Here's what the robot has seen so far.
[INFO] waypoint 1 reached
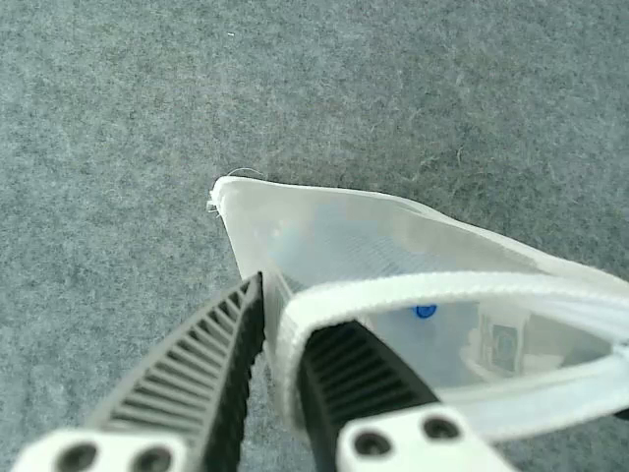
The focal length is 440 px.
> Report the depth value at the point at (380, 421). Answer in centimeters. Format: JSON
{"answer_cm": 7.7}
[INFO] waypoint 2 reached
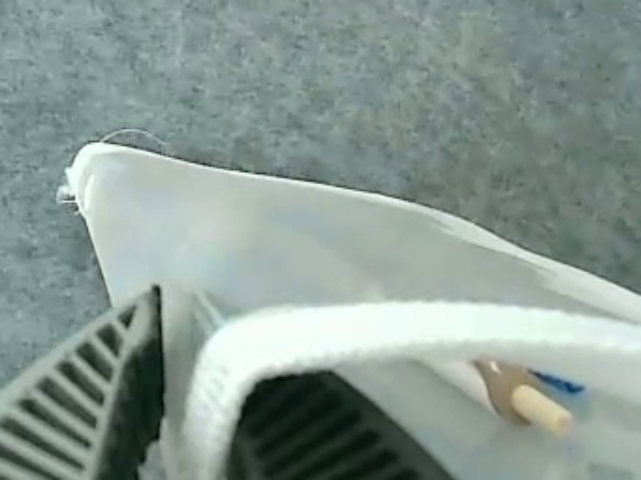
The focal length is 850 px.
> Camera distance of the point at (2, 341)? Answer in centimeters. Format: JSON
{"answer_cm": 27.7}
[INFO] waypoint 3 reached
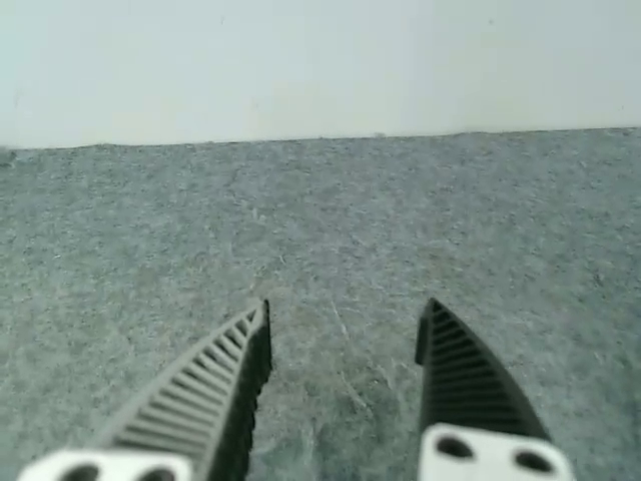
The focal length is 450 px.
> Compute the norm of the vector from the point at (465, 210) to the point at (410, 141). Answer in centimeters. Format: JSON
{"answer_cm": 9.7}
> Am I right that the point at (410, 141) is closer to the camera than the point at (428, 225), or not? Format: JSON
{"answer": false}
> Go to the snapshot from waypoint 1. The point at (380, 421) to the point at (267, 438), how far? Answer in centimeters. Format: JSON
{"answer_cm": 23.2}
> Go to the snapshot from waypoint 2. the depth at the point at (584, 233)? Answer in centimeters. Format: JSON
{"answer_cm": 31.6}
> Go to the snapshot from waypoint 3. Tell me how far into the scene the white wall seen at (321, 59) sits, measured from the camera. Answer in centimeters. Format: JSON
{"answer_cm": 44.6}
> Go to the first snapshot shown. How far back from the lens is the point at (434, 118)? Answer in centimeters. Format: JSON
{"answer_cm": 30.4}
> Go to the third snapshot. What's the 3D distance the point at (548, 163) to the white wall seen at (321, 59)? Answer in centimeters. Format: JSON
{"answer_cm": 24.2}
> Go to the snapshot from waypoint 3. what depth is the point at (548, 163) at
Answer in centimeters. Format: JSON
{"answer_cm": 43.6}
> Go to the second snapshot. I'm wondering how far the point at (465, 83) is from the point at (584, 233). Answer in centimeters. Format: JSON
{"answer_cm": 6.9}
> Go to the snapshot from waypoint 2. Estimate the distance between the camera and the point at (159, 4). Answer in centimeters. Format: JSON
{"answer_cm": 29.2}
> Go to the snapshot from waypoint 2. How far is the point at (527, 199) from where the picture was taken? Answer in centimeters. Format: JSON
{"answer_cm": 31.3}
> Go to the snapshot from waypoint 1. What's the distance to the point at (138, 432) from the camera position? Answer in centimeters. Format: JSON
{"answer_cm": 7.7}
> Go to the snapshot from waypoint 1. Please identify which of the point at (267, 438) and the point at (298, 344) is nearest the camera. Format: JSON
{"answer": "point at (298, 344)"}
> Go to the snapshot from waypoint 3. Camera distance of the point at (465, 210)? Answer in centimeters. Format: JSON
{"answer_cm": 39.4}
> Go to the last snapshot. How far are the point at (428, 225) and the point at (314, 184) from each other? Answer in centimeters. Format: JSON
{"answer_cm": 10.6}
